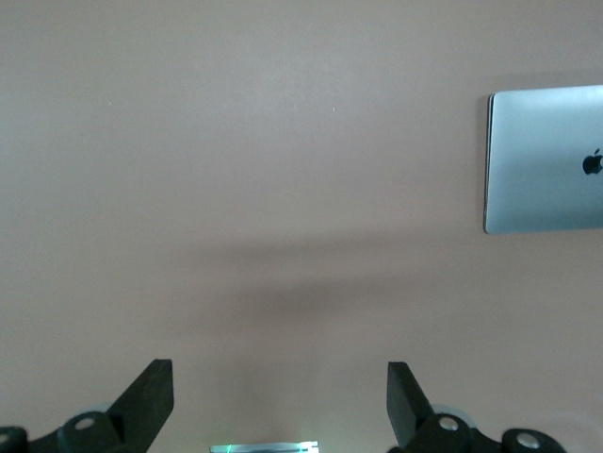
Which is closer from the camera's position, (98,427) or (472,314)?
(98,427)

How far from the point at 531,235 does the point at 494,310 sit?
0.134m

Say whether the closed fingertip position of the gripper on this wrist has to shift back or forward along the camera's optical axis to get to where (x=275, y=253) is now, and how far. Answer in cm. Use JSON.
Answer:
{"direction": "forward", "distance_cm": 41.2}

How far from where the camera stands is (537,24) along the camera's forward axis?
1.665ft

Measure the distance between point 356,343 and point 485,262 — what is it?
24.6cm

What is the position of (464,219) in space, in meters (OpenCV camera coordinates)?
(0.250, -0.017, 0.566)

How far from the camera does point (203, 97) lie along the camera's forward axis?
1.731ft

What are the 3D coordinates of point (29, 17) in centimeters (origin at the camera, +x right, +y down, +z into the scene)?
(-38.2, -29.6, 50.5)

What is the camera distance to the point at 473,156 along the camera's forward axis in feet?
1.790

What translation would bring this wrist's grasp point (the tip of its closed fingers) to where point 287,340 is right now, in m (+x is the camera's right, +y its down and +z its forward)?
(-0.017, 0.120, 0.443)

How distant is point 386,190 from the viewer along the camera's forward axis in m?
0.556

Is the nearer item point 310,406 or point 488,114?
point 488,114

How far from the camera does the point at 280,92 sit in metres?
0.527

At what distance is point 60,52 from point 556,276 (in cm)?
82.4

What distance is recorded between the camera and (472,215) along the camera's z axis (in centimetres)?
56.4

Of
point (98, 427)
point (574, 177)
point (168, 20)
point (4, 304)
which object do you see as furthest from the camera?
point (4, 304)

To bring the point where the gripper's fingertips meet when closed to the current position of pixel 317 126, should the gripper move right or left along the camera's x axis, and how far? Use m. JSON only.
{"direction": "right", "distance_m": 0.030}

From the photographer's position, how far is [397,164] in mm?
548

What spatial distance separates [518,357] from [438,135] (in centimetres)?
39.9

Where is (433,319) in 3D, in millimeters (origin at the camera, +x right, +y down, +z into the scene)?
(213, 146, 600)

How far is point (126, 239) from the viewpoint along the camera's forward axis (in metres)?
0.571

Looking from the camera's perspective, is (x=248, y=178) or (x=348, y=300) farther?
(x=348, y=300)

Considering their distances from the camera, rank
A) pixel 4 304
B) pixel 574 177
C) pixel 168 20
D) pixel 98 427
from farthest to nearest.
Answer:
pixel 4 304 > pixel 574 177 > pixel 168 20 > pixel 98 427

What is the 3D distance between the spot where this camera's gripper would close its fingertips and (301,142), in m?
0.423

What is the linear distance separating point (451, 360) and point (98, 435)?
0.623 m

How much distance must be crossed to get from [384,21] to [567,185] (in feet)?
1.202

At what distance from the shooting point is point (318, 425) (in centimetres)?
64.1
